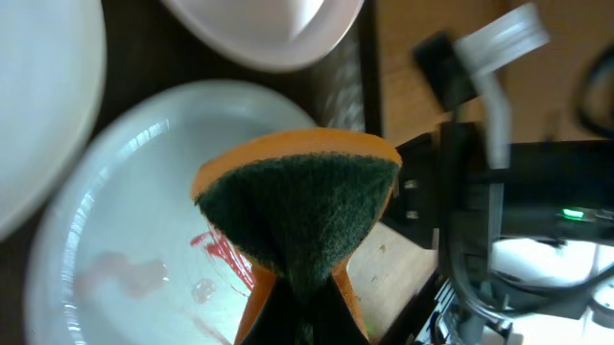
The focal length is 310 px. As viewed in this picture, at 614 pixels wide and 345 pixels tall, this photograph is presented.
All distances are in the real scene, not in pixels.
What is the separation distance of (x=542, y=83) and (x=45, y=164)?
83.9cm

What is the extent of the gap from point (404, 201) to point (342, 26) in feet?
0.460

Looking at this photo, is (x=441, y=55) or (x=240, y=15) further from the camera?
(x=240, y=15)

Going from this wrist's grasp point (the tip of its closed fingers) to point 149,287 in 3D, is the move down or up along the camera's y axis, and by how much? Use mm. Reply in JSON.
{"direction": "down", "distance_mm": 26}

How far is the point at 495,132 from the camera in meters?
0.174

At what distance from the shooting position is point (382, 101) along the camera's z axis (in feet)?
1.064

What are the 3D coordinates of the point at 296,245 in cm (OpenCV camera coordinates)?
(-0.3, 1.8, 7.6)

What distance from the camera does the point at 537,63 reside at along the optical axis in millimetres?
659

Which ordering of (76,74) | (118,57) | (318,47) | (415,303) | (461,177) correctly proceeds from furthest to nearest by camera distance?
(415,303) → (318,47) → (461,177) → (118,57) → (76,74)

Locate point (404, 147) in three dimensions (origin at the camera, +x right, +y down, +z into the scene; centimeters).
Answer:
(6.6, -1.8, 21.5)

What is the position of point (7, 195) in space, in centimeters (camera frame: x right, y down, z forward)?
(-11.6, 0.8, 11.9)

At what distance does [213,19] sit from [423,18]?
29.4 centimetres

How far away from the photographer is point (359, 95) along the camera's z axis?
294mm

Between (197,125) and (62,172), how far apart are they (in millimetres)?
66

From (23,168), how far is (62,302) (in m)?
0.063

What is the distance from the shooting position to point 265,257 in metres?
0.079

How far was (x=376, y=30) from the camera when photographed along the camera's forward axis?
30.6 centimetres

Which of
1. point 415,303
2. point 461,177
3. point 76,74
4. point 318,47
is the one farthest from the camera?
point 415,303

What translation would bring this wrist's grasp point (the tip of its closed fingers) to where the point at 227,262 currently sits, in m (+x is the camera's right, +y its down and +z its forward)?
(-0.049, 0.022, 0.099)

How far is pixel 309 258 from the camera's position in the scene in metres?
0.077

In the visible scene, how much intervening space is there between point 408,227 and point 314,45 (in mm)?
146

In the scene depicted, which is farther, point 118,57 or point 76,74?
point 118,57

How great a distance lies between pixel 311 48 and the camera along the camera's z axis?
8.94 inches

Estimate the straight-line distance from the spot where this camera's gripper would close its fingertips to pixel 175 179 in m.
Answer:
0.106

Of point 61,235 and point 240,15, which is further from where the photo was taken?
point 240,15

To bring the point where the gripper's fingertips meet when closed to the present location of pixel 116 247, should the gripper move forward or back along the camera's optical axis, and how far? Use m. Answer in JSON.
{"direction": "forward", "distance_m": 0.055}

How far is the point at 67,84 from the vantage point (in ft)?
0.417
